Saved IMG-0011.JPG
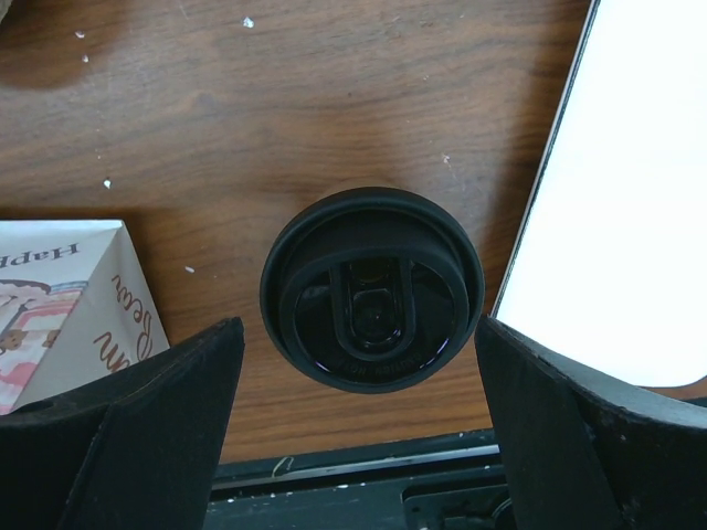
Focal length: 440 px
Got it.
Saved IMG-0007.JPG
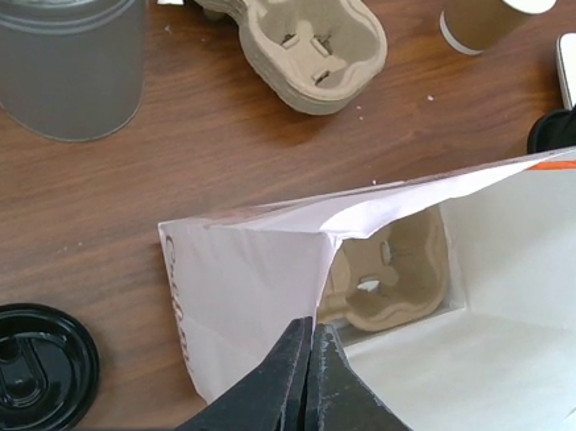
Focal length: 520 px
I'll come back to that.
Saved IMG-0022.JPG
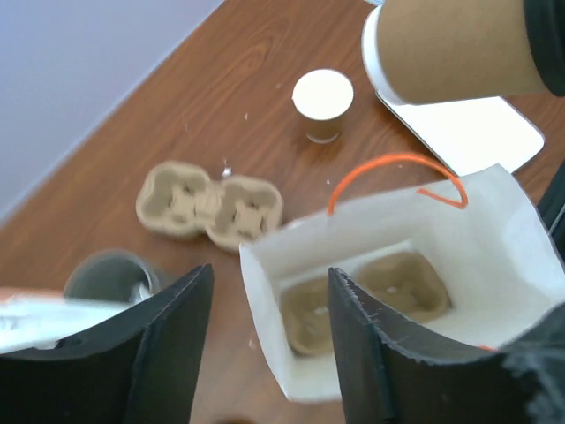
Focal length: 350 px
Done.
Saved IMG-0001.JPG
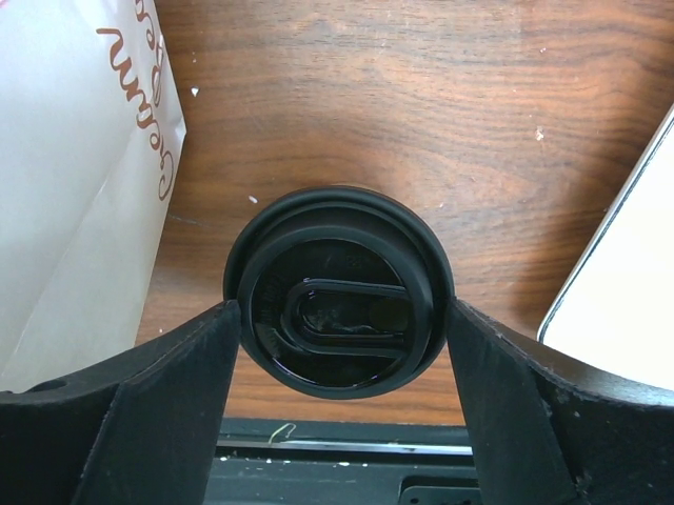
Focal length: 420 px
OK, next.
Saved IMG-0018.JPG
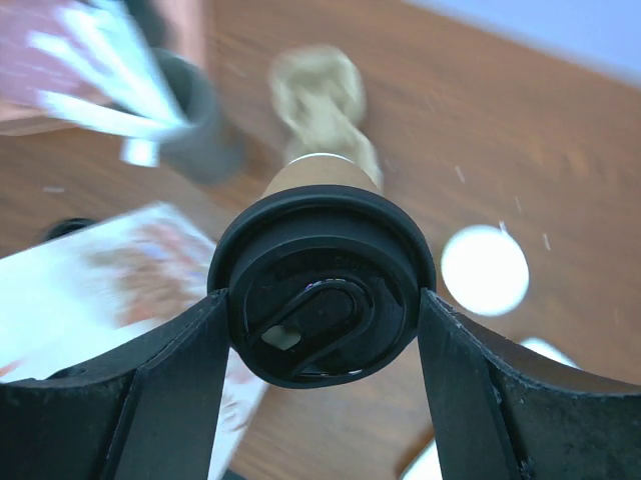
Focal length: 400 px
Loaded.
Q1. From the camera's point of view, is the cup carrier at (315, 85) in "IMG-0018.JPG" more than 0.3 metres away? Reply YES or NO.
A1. YES

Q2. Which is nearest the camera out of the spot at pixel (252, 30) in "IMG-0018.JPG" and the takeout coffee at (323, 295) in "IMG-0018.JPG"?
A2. the takeout coffee at (323, 295) in "IMG-0018.JPG"

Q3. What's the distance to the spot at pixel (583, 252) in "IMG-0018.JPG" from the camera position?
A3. 0.509 metres

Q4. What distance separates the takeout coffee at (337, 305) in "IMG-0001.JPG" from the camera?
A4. 0.153 metres

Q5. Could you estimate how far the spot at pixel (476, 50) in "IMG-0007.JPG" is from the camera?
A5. 0.535 metres

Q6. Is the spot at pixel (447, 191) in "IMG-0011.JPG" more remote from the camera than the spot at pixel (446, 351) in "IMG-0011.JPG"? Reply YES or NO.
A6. YES

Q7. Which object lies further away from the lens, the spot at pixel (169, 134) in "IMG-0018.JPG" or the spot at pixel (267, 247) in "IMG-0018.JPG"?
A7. the spot at pixel (169, 134) in "IMG-0018.JPG"

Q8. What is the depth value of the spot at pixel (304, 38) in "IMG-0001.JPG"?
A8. 0.210 metres

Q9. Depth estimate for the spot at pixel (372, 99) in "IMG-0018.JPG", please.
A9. 0.561 metres

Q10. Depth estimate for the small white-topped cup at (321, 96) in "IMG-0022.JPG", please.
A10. 0.511 metres

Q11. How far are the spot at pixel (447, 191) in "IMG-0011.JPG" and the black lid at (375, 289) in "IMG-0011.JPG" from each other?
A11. 0.115 metres

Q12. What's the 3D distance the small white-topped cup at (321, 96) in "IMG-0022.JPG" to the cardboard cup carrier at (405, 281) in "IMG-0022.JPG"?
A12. 0.299 metres

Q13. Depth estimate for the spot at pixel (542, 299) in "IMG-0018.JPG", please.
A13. 0.504 metres

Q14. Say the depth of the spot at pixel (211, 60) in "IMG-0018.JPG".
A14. 0.590 metres

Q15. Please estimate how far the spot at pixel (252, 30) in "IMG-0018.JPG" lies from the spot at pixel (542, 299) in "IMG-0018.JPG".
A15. 0.563 metres

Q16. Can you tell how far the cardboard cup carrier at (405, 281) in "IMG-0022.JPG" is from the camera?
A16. 0.504 metres

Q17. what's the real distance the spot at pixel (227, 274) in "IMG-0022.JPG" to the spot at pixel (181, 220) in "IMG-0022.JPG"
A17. 0.108 metres

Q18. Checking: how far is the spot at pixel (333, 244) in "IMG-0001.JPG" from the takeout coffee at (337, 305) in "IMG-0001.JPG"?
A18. 0.024 metres

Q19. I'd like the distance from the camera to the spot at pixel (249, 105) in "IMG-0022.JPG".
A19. 0.627 metres

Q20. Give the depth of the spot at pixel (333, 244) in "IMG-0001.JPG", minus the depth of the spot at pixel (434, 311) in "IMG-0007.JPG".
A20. -0.249 metres

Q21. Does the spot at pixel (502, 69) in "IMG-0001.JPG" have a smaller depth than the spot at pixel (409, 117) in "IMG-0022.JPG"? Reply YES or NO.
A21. YES

